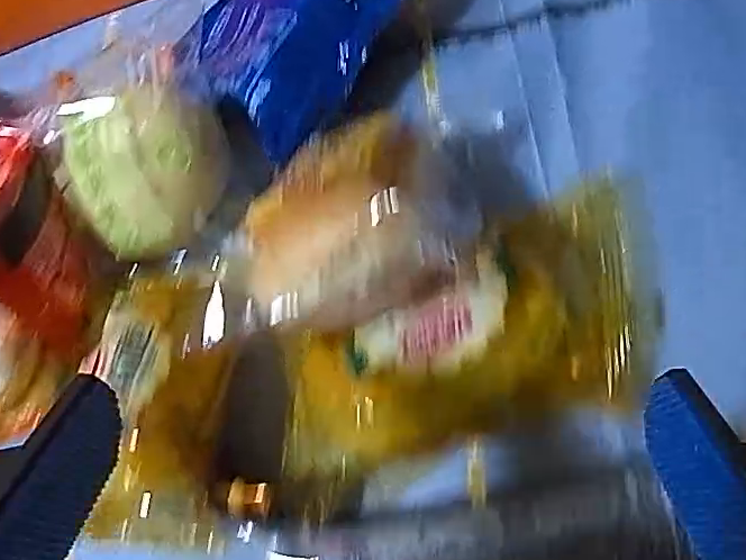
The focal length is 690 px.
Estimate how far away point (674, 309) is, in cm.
19.7
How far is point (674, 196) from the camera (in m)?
0.212
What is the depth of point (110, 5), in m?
0.323
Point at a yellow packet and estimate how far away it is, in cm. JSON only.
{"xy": [534, 332], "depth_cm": 17.2}
